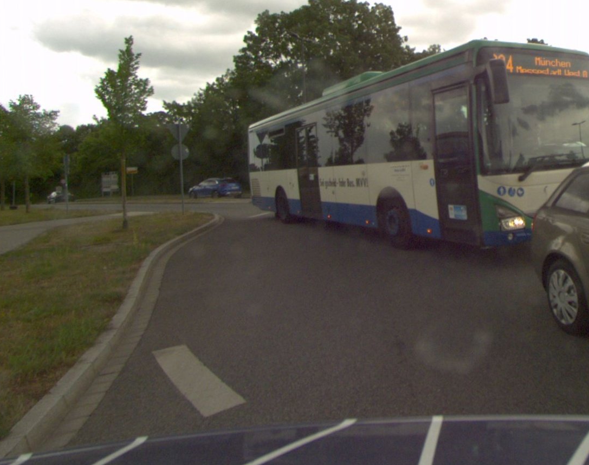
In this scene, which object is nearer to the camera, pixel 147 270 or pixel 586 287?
pixel 586 287

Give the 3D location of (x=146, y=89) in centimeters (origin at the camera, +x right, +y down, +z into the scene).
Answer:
(-385, -400, 1494)

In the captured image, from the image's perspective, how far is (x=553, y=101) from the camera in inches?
235

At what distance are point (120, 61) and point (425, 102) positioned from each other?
10.8 meters

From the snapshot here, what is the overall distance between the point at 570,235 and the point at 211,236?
36.4ft

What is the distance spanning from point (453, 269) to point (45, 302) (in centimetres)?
531

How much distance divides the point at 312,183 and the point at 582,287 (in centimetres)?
851

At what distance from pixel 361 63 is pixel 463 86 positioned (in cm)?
3242

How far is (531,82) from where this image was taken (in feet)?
19.3

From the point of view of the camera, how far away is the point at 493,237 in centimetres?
576

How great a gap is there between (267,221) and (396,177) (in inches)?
368

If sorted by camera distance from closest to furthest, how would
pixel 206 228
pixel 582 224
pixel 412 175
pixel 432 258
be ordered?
pixel 582 224 < pixel 412 175 < pixel 432 258 < pixel 206 228

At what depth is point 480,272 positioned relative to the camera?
6652 millimetres

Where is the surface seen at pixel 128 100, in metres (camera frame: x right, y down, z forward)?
(-4.10, -3.50, 14.42)

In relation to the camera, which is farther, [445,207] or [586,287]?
[445,207]

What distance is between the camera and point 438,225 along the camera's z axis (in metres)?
6.75

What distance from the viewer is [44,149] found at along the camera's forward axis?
2961 centimetres

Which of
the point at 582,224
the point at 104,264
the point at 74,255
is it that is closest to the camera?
the point at 582,224

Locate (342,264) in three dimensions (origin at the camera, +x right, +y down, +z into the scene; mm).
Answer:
(832, 534, 8305)

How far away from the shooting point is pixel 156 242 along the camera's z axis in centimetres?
1279

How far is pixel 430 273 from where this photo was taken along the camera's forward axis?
6.91 m

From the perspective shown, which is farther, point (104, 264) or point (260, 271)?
point (104, 264)

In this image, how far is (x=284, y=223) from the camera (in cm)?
1379
